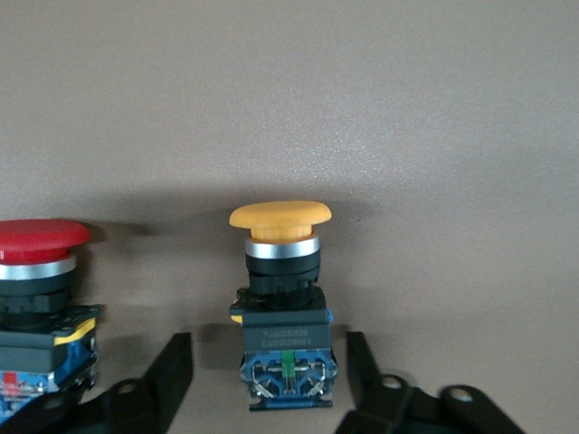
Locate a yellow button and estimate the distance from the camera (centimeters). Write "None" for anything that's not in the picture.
[280, 272], 13 cm

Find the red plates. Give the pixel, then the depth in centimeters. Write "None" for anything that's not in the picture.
None

